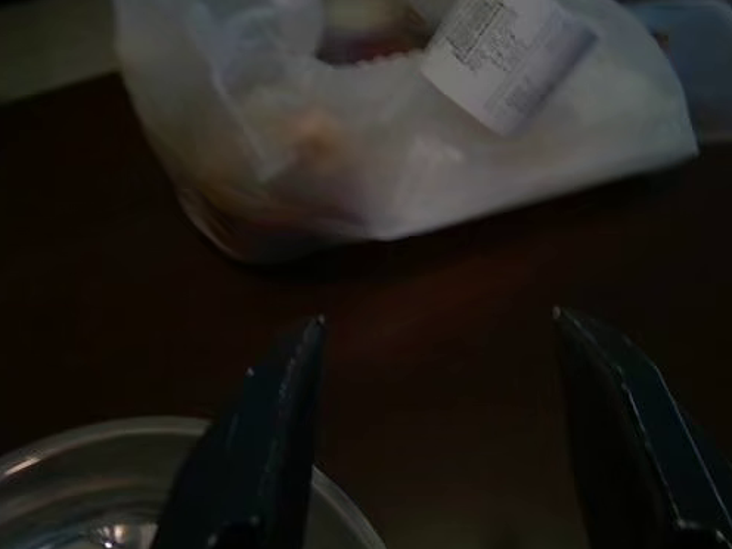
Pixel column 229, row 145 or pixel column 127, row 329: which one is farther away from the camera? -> Pixel column 127, row 329.
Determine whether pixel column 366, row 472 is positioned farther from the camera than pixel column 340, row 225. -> No.
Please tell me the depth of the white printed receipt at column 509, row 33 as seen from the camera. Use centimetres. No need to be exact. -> Around 23 cm.
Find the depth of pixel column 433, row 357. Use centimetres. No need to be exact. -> Around 26 cm.
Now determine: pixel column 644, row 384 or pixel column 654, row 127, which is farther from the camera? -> Pixel column 654, row 127.
